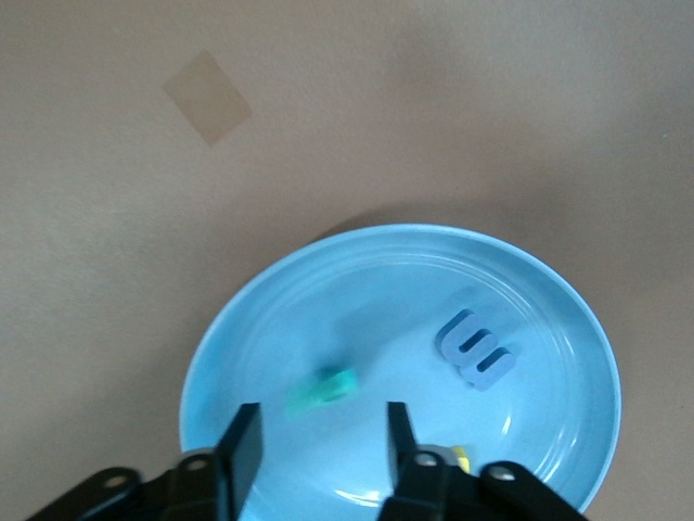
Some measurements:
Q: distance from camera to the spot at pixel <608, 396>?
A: about 18.9 cm
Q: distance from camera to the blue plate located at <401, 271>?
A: about 18.5 cm
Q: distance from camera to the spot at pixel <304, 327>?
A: about 19.2 cm
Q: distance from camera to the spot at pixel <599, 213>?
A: about 18.7 cm
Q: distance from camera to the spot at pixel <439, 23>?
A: about 16.4 cm
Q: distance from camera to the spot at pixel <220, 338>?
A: about 17.5 cm
